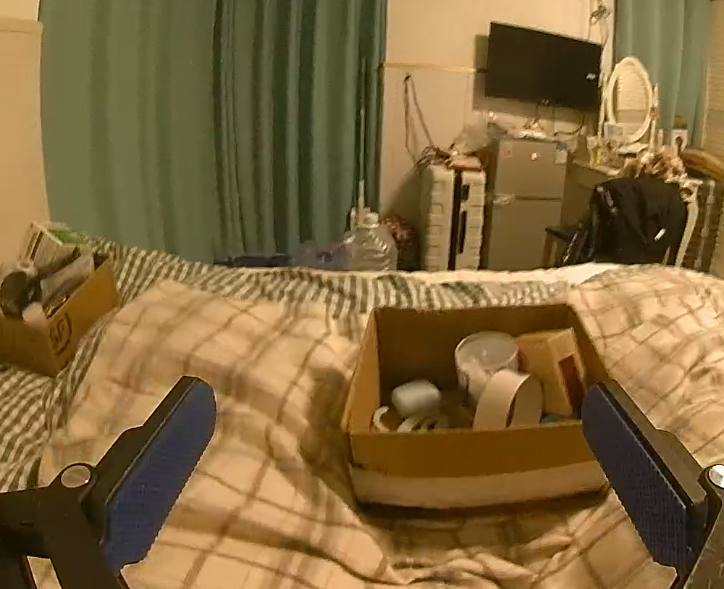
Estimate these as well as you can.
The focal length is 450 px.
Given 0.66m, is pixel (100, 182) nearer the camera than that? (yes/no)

No.

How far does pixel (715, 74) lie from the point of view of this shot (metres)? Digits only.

2.03

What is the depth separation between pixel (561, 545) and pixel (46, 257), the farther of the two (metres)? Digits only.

0.26

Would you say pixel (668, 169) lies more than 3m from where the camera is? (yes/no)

No.

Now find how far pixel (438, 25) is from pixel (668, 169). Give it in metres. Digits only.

1.48

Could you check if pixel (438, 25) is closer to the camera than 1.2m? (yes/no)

No.

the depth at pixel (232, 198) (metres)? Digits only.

2.44

